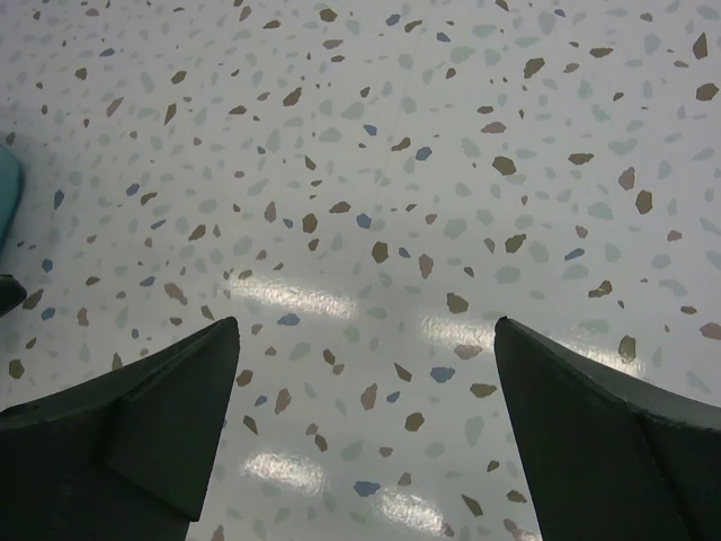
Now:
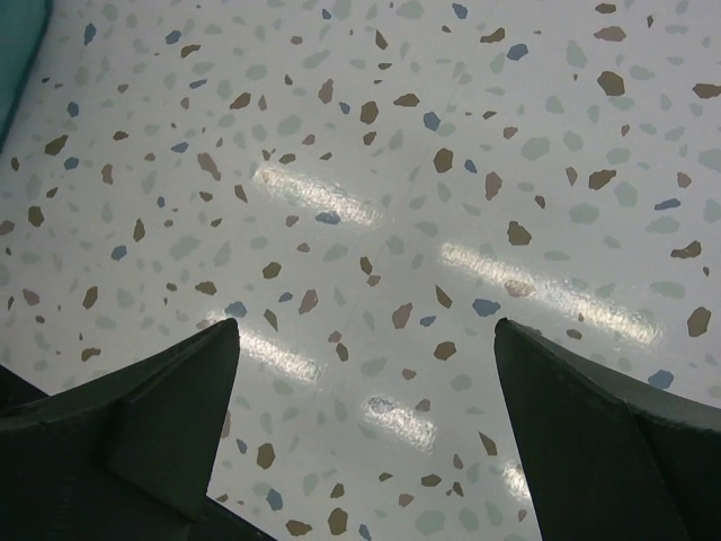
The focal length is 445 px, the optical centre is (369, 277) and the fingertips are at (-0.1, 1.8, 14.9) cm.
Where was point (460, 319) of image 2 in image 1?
[422, 389]
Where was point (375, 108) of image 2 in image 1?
[314, 219]
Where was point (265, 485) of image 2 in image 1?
out of view
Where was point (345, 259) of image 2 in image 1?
[309, 355]
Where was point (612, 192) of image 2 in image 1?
[526, 252]
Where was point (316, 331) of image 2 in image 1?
[293, 428]
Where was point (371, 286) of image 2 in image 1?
[336, 375]
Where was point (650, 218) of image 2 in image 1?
[563, 268]
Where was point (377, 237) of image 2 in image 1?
[335, 329]
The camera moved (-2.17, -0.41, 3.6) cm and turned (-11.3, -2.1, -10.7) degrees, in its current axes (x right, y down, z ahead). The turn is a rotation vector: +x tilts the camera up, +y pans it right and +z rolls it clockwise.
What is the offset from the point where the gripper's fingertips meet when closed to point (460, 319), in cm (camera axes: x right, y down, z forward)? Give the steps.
In image 1: (422, 389)
Lens distortion: small
Without the rotation = (422, 389) rotated by (11.3, 2.1, 10.7) degrees = (424, 309)
Disparity in x = 424 - 460 = -36 px
Pixels from centre = 424 - 369 = 55 px
Depth = (focal length * move right - pixels from centre * move ahead) / disparity = (445 * (-2.17) - 55 * 3.6) / (-36) = (-965.65 - 198) / (-36) = -1163.65 / (-36) = 32.3 cm
Right of the camera = (x - centre x) * depth / focal length = (460 - 369) * 32.3 / 445 = 6.6 cm
Down from the camera = (y - centre y) * depth / focal length = (319 - 277) * 32.3 / 445 = 3.0 cm
Offset = (right, down, depth) - fingertips = (6.6, 3.0, 32.3) - (-0.1, 1.8, 14.9) = (6.7, 1.2, 17.4) cm
If I closed now, would that point be between the fingertips? no
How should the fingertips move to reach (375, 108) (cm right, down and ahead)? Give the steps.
In image 1: (314, 219)
Lens distortion: small
Without the rotation = (314, 219) rotated by (11.3, 2.1, 10.7) degrees = (349, 119)
Disparity in x = 349 - 375 = -26 px
Pixels from centre = 349 - 369 = -20 px
Depth = (focal length * move right - pixels from centre * move ahead) / disparity = (445 * (-2.17) - (-20) * 3.6) / (-26) = (-965.65 - (-72)) / (-26) = -893.65 / (-26) = 34.4 cm
Right of the camera = (x - centre x) * depth / focal length = (375 - 369) * 34.4 / 445 = 0.5 cm
Down from the camera = (y - centre y) * depth / focal length = (108 - 277) * 34.4 / 445 = -13.1 cm
Offset = (right, down, depth) - fingertips = (0.5, -13.1, 34.4) - (-0.1, 1.8, 14.9) = (0.6, -14.9, 19.5) cm
If I closed now, would that point be between the fingertips? no
